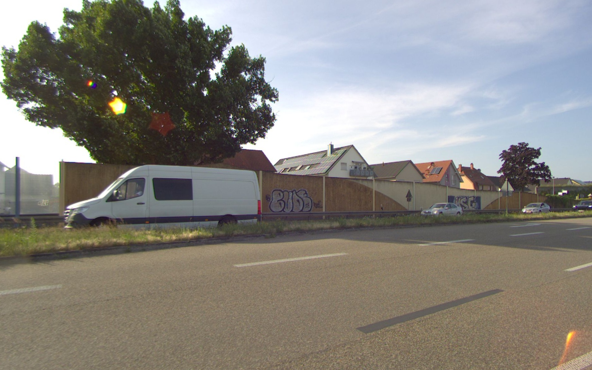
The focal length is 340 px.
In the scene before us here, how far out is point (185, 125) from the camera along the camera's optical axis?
25401mm

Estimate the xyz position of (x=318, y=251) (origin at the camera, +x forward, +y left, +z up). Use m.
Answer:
(8.21, -0.55, -1.57)

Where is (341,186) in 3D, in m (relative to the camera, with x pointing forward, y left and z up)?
(29.42, -3.96, -0.12)

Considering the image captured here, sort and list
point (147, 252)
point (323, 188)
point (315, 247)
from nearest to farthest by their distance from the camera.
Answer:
point (147, 252), point (315, 247), point (323, 188)

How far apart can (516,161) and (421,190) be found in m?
36.6

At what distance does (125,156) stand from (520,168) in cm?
6087

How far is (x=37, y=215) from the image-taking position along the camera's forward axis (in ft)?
52.9

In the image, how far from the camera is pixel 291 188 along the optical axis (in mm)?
26519

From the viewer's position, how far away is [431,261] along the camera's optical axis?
286 inches

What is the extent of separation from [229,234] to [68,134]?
61.2 feet

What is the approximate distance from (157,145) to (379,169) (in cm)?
5382

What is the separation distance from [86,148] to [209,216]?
15.6 meters

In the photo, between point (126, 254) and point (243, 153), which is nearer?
point (126, 254)

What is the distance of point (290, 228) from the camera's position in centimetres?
1206

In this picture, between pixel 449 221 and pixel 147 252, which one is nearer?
pixel 147 252

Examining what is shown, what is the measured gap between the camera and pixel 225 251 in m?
7.97

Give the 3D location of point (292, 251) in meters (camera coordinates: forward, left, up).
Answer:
(8.14, 0.07, -1.55)

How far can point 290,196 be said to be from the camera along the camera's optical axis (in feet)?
86.6

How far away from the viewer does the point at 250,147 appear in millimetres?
53128

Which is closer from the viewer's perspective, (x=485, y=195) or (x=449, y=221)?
(x=449, y=221)

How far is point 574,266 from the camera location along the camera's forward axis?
7220 millimetres

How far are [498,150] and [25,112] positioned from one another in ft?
226

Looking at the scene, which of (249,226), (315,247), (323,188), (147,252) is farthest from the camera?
(323,188)
